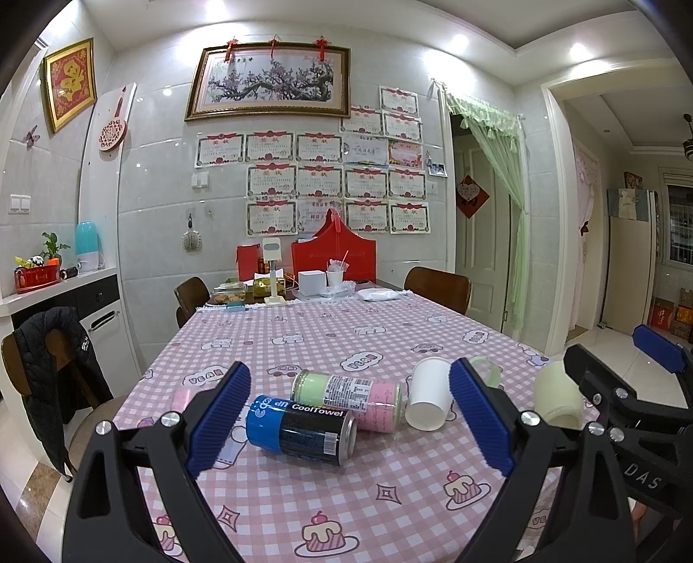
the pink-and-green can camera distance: 0.30 meters
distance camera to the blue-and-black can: 0.24 meters
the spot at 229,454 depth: 0.25 meters
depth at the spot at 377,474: 0.24 meters
